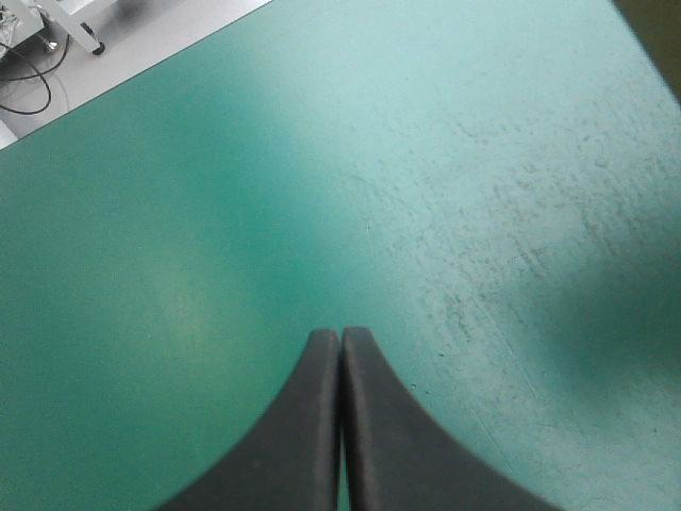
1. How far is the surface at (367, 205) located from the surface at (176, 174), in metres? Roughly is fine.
0.20
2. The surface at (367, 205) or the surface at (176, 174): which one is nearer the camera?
surface at (367, 205)
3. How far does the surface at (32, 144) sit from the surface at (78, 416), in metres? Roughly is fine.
0.31
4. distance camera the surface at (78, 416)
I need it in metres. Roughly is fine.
0.44
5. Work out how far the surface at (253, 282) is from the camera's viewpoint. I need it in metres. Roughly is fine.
0.45
